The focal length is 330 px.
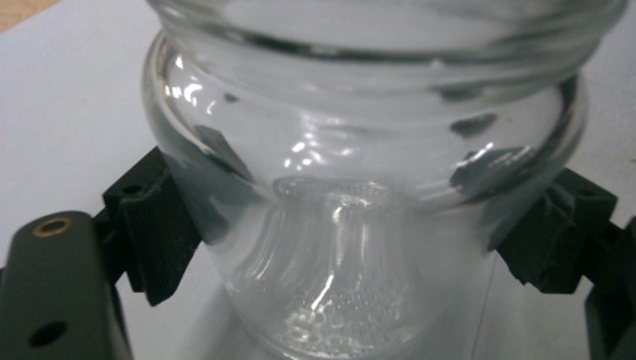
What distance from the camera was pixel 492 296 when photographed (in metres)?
0.118

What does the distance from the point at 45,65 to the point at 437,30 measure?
9.50 inches

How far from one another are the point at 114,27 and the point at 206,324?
20.3 centimetres

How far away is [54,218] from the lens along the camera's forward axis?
6.8 centimetres

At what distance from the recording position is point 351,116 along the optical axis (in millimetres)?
173

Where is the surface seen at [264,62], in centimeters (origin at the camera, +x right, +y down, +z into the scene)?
(-3.2, -7.2, 19.7)

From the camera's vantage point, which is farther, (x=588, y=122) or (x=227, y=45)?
(x=227, y=45)

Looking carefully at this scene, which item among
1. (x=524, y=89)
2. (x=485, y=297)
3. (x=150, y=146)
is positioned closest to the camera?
(x=485, y=297)

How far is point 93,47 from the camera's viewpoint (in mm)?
200

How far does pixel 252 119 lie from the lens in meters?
0.171

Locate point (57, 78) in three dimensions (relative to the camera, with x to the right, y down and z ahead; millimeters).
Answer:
(-149, -58, 184)

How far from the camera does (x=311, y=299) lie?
0.095 meters

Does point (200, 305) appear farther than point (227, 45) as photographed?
No

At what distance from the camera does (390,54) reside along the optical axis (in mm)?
199

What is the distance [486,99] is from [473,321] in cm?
12.4

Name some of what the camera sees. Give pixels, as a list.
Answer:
- jar [360,188]

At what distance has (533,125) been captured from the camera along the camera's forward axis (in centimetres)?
17.0

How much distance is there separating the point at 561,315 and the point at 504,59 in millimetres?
152
